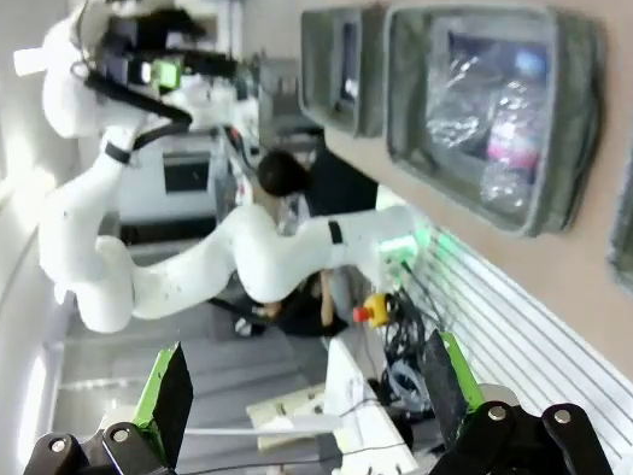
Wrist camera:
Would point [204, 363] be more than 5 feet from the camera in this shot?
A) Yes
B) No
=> A
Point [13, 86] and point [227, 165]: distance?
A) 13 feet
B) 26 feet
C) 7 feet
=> C
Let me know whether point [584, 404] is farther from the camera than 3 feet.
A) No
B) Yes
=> A
